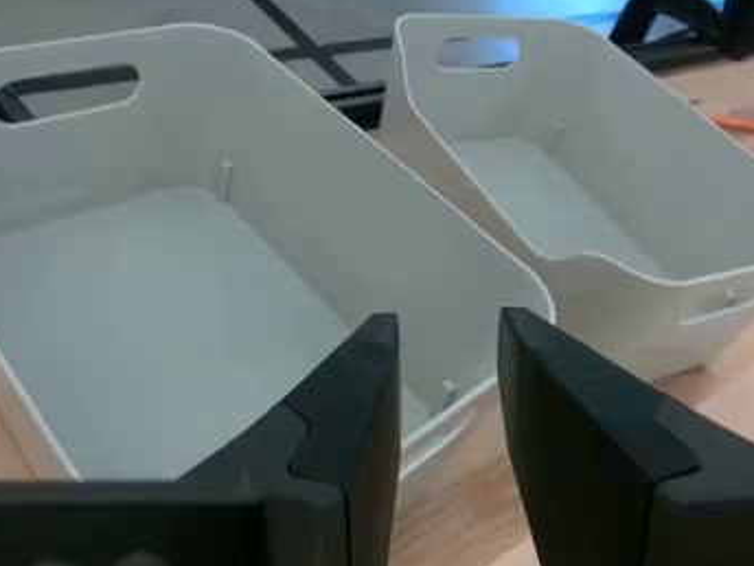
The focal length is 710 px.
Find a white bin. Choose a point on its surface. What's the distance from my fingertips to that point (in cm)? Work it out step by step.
Where the fingertips would meet: pixel (446, 342), depth ≈ 11.0 cm
White bin: pixel (667, 233), depth ≈ 39.0 cm
Forward = object depth - fingertip depth = 39.0 - 11.0 = 28.0 cm
Right of the fingertips ≈ 14.8 cm
Down from the fingertips ≈ -1.1 cm
Distance = √(forward² + right² + down²) = √(28.0² + 14.8² + (-1.1)²) = 31.7 cm
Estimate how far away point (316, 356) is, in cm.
28.0
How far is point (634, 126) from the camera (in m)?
0.397
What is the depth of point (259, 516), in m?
0.035
